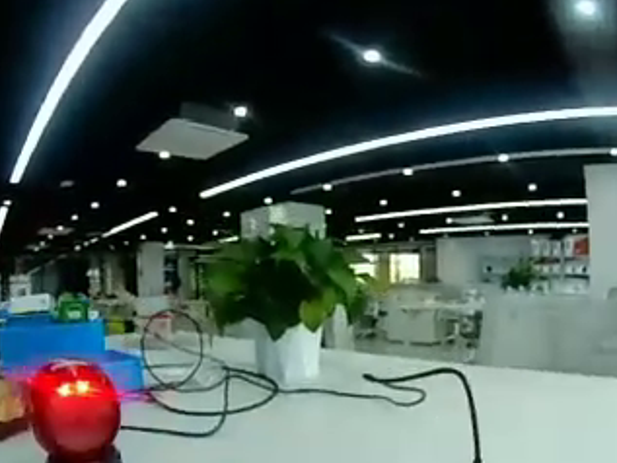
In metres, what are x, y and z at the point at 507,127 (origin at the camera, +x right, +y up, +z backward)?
(2.112, 1.243, -4.098)

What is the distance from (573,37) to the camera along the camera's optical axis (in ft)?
8.173

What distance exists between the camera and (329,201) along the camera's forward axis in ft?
18.815

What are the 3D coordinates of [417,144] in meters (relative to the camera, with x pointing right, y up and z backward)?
(1.256, 1.066, -4.743)

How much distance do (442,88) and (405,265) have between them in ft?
7.304

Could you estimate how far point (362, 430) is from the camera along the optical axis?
0.484 metres

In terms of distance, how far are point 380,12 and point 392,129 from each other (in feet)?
6.060

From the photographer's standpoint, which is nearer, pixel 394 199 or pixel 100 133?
pixel 100 133

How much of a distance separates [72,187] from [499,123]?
5.720 metres

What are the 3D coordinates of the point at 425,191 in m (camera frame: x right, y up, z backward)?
(1.509, 0.556, -5.279)

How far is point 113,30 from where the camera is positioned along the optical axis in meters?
2.681

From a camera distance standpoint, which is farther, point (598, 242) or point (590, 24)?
point (598, 242)

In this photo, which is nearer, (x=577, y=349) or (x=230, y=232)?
(x=577, y=349)

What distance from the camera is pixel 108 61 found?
304.4cm

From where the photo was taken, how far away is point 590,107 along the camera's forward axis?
10.379 feet

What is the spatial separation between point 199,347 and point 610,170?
517.1 centimetres

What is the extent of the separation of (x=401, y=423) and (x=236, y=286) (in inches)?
15.29

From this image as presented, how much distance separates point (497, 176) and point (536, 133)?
103.9 centimetres

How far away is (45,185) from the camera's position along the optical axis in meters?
5.260

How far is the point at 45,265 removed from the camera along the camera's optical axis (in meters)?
5.737

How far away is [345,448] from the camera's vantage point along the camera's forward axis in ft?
1.408

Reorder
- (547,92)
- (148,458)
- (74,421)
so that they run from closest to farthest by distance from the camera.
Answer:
(74,421)
(148,458)
(547,92)

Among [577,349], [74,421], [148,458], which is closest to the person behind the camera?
[74,421]
